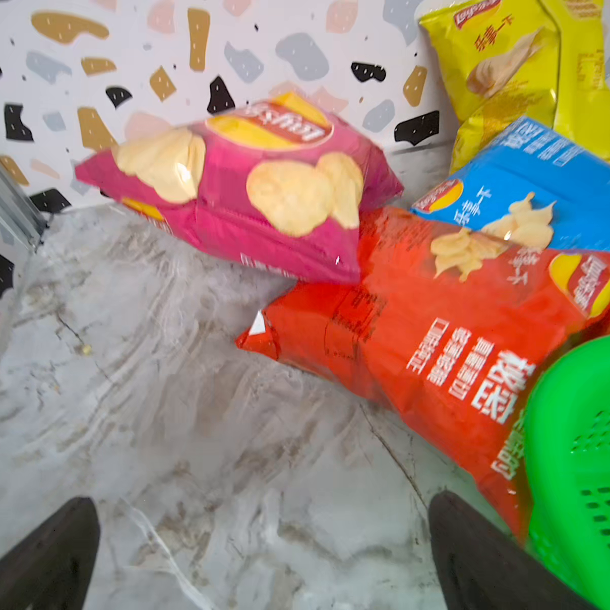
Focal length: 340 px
Still short of the larger magenta-pink bag at (259, 183) after the jaws advance 20 cm straight ahead?
=> No
Q: fingertip offset to the red chip bag at (462, 312) in gripper frame?
=> Right: 11.0 cm / up: 0.5 cm / forward: 10.6 cm
From the wrist camera's point of view, how high or low is the larger magenta-pink bag at (259, 183) relative to the gripper's aim?
=> Up: 6.2 cm
